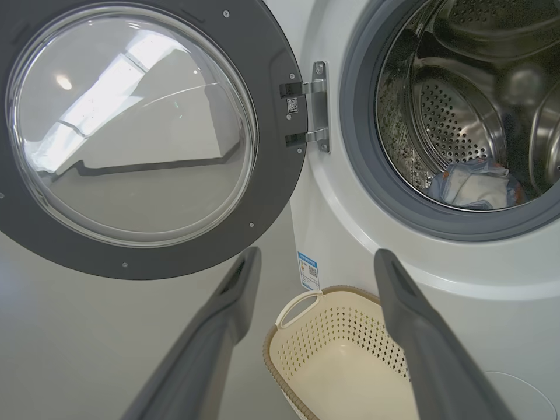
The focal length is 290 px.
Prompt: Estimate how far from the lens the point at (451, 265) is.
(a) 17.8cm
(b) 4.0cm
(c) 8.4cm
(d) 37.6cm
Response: (d) 37.6cm

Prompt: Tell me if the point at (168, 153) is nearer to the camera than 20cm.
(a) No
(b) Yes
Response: (a) No

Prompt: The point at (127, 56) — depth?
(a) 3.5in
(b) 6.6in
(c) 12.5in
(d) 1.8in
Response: (c) 12.5in

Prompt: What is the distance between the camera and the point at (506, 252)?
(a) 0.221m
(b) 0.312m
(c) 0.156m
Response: (b) 0.312m

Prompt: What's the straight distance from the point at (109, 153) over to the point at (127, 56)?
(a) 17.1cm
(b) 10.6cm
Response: (b) 10.6cm

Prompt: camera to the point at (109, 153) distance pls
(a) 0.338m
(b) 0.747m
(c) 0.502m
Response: (a) 0.338m

